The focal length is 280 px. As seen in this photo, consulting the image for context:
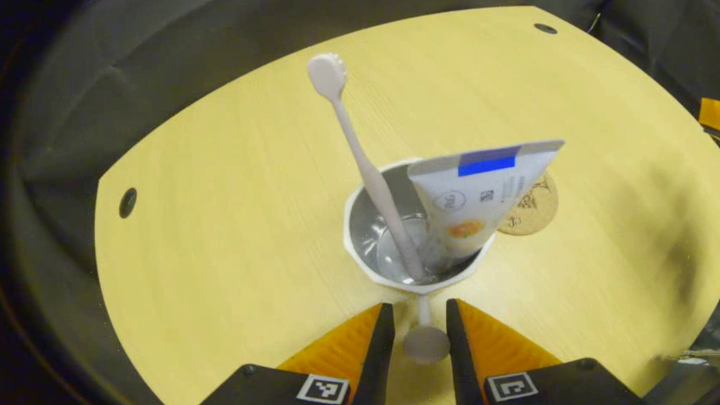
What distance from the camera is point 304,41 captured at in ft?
1.345

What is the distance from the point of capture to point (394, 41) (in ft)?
1.250

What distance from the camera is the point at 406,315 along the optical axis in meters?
0.212

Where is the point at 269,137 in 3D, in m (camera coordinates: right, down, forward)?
(-0.117, -0.090, 0.322)

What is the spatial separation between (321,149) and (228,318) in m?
0.236

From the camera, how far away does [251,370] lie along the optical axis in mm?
75

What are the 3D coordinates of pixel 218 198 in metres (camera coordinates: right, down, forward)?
(-0.173, -0.004, 0.298)

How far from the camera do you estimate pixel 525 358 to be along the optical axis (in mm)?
76

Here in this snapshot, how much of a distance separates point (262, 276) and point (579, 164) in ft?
1.245

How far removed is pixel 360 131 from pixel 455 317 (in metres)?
0.245

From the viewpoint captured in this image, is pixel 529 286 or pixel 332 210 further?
pixel 332 210

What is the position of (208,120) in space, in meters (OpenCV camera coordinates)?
(-0.249, -0.141, 0.367)

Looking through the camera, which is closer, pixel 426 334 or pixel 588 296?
pixel 426 334

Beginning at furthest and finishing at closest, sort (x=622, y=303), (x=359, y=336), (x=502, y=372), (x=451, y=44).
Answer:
(x=451, y=44)
(x=622, y=303)
(x=359, y=336)
(x=502, y=372)

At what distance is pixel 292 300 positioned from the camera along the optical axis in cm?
23.6

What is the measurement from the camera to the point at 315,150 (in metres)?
0.301

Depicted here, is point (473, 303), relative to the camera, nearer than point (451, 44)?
Yes

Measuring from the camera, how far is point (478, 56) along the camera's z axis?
0.338 m

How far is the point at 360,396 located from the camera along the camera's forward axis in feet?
0.221

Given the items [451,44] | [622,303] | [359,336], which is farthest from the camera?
[451,44]

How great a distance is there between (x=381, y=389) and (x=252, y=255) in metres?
0.216

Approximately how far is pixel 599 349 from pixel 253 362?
0.349 m

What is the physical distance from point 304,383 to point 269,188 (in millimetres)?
248
